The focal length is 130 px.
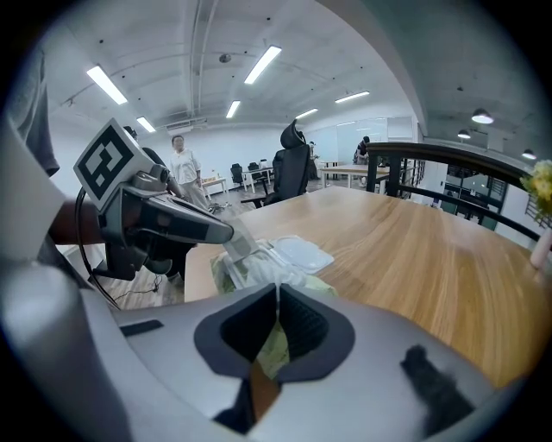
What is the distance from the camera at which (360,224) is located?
0.327 m

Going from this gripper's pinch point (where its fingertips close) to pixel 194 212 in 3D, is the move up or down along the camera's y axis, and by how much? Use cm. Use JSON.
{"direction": "up", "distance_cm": 6.2}

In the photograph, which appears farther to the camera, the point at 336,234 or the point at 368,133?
the point at 368,133

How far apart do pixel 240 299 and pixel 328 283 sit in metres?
0.158

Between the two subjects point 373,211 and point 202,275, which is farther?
point 373,211

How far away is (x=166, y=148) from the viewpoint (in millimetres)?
3480

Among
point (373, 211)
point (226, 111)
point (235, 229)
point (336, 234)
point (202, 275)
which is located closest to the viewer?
point (235, 229)

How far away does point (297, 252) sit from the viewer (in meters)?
0.185

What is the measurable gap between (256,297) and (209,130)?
585.1 centimetres

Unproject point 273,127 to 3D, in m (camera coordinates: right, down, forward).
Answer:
(-0.239, -4.051, 4.949)

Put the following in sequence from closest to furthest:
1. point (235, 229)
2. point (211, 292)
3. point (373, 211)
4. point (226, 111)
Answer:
1. point (235, 229)
2. point (211, 292)
3. point (373, 211)
4. point (226, 111)

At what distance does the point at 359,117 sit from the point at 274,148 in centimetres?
358.0

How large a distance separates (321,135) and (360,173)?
15.312 feet

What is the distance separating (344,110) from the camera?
3770mm

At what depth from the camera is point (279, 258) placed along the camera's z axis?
6.44 inches

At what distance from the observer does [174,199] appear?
0.139 meters

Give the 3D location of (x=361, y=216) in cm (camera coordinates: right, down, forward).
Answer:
(25.8, -1.5, 37.0)

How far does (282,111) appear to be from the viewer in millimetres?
4738

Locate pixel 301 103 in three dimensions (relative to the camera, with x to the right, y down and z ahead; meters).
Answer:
(0.901, -4.817, 4.241)

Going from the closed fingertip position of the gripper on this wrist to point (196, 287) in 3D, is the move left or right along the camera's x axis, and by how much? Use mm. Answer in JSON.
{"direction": "left", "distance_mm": 145}

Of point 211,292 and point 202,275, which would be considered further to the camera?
point 202,275

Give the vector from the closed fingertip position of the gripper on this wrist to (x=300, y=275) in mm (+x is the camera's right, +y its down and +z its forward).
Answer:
(30, 7, 30)

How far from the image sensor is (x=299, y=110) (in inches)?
189.33

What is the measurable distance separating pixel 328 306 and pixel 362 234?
0.285 metres

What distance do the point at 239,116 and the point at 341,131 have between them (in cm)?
402.1

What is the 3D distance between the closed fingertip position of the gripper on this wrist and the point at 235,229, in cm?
8.8

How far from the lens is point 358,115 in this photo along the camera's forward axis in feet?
11.615
